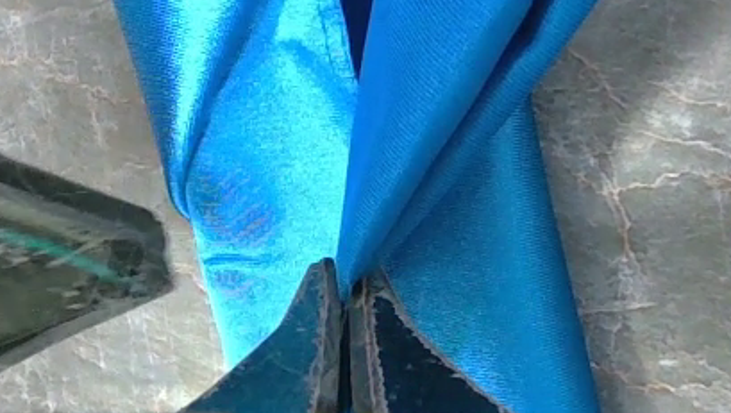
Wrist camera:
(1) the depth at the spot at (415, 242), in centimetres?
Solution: ~16.4 centimetres
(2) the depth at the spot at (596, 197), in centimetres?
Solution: ~15.9 centimetres
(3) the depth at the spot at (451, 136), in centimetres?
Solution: ~13.4 centimetres
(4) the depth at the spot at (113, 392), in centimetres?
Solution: ~27.1 centimetres
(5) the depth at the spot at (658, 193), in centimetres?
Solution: ~15.2 centimetres
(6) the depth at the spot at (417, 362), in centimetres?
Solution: ~9.6 centimetres
